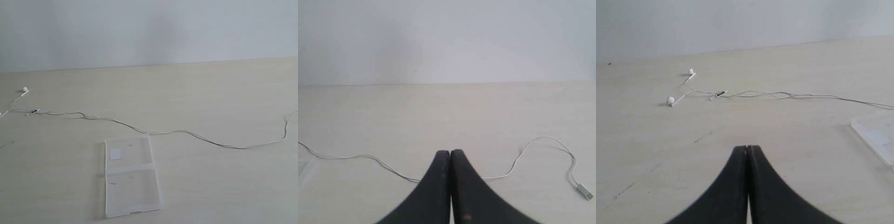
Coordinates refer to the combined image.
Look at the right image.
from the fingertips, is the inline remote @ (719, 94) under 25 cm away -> No.
